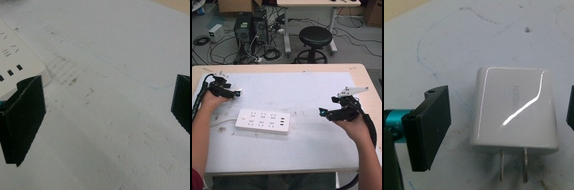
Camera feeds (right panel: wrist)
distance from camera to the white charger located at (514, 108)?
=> 9.5 cm.
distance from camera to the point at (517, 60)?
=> 14.0 cm.
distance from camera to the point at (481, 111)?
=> 9.6 cm.
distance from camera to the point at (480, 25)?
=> 16.0 cm.
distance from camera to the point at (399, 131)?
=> 7.5 cm.
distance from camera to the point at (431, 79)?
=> 13.6 cm.
